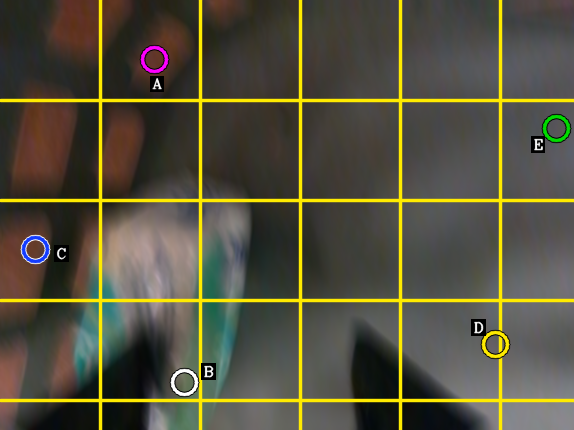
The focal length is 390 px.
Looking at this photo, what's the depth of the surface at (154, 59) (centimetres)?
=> 10.4
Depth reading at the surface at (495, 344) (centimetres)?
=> 10.5
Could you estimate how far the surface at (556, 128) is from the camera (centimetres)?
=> 9.5
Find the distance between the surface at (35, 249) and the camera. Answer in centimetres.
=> 9.7
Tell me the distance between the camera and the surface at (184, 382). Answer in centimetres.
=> 8.6
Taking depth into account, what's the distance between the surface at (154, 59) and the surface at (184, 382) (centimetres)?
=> 8.4
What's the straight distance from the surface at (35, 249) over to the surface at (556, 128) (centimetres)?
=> 13.2
